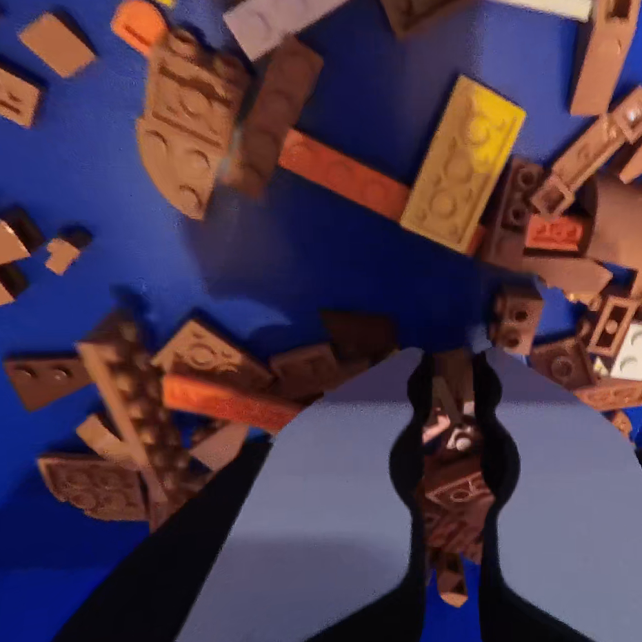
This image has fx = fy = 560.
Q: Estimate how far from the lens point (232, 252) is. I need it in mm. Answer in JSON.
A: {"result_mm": 141}
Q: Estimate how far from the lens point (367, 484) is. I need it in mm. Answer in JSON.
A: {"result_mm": 85}
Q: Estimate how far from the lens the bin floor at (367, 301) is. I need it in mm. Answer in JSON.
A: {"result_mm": 144}
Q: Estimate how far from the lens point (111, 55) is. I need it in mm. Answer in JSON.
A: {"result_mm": 125}
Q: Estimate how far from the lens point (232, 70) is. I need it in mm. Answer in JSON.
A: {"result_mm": 116}
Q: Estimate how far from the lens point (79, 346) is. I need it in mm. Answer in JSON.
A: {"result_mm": 142}
